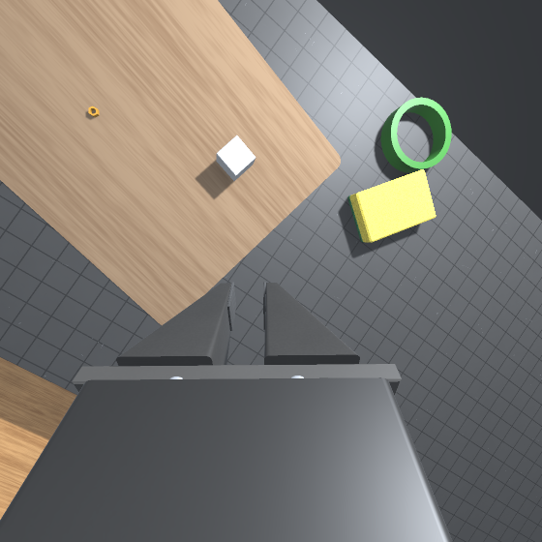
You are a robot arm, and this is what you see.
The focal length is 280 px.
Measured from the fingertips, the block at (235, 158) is 258 mm away.
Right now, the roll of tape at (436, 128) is 434 mm from the gripper tips.
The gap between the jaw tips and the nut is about 349 mm.
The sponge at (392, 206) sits 329 mm from the gripper's fingertips.
